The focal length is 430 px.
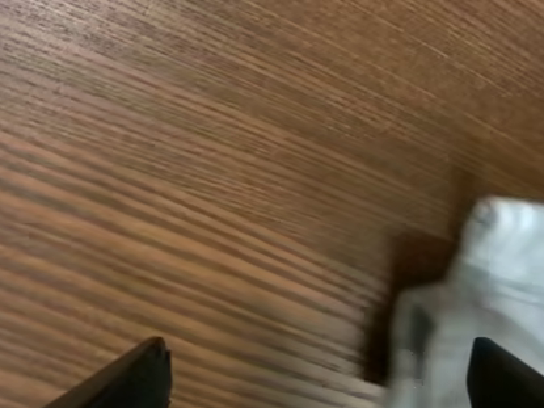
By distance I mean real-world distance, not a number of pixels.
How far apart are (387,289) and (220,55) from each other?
111 mm

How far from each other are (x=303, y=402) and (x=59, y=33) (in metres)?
0.17

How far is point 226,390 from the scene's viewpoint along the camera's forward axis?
0.586ft

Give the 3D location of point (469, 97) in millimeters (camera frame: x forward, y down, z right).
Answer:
(156, -41, 76)

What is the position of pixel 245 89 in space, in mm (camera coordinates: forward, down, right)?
(149, -39, -9)

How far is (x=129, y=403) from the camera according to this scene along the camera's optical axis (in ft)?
0.26

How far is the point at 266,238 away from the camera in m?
0.16

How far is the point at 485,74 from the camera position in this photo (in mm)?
154

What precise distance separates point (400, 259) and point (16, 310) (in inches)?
5.69

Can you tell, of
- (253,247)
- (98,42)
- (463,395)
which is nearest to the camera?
(98,42)

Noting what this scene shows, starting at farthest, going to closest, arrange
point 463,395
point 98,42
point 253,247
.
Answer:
point 463,395
point 253,247
point 98,42

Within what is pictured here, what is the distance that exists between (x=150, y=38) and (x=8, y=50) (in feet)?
0.14

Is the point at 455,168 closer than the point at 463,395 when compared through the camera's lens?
Yes

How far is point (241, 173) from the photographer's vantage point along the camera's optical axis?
15.7 cm

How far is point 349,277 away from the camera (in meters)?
0.17

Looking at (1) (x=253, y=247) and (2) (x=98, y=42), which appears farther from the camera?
(1) (x=253, y=247)

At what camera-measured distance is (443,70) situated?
15.3 centimetres

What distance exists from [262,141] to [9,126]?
0.266ft

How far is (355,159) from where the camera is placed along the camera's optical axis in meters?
0.16

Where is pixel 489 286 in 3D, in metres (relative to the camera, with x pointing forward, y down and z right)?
(0.176, 0.036, 0.095)

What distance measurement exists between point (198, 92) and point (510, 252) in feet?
0.47

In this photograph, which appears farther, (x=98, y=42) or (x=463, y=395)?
(x=463, y=395)

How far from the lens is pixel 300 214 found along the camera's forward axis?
0.16 meters
